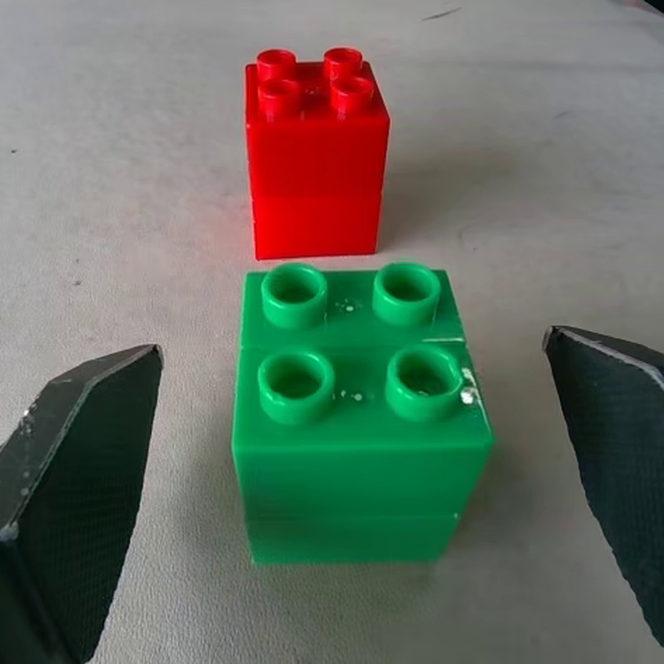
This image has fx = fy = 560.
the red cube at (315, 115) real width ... 0.029 m.
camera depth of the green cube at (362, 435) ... 0.070 m.
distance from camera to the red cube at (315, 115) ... 0.115 m.
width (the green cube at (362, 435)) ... 0.032 m.
